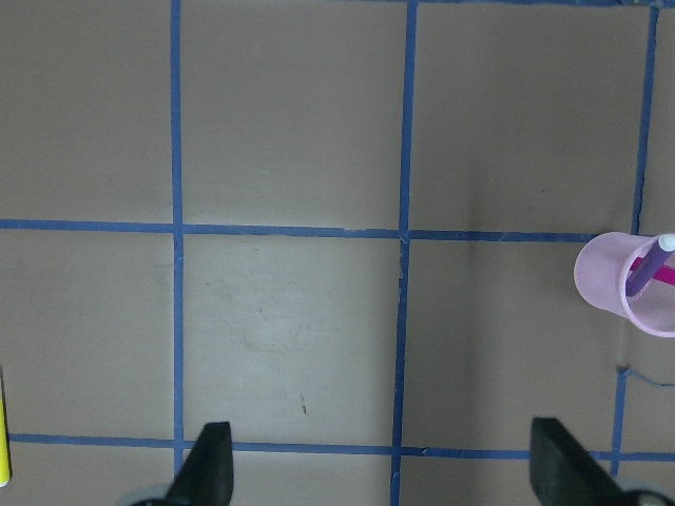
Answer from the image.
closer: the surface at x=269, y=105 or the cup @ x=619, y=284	The cup @ x=619, y=284.
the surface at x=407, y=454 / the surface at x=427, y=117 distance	37 cm.
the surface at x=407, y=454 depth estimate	54 cm.
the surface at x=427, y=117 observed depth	51 cm.
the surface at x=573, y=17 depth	49 cm.
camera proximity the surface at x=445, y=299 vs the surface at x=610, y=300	The surface at x=610, y=300.
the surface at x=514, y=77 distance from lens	50 cm.
